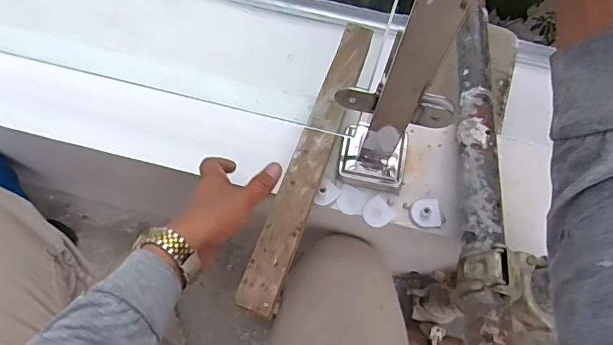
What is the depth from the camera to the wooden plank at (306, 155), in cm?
55.3
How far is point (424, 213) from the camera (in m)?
0.58
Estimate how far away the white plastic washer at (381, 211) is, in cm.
58.4
